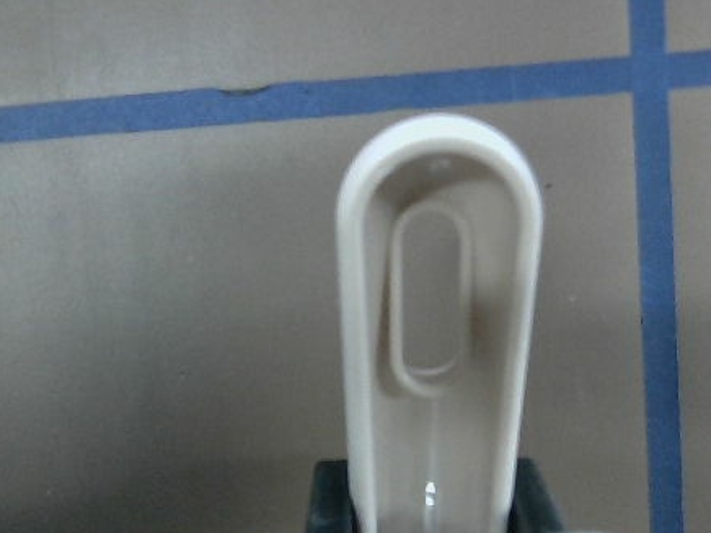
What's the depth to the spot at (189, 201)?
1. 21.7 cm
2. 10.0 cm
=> 1
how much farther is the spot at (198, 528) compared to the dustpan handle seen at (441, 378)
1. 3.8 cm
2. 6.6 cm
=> 2
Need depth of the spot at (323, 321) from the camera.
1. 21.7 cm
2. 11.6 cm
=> 1
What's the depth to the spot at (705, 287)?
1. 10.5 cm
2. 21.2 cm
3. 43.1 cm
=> 2
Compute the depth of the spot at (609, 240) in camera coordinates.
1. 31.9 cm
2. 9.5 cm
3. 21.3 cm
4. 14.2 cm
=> 3
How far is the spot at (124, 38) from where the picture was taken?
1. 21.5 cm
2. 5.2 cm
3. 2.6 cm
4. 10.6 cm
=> 1
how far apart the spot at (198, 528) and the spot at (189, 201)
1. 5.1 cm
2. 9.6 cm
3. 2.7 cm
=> 2
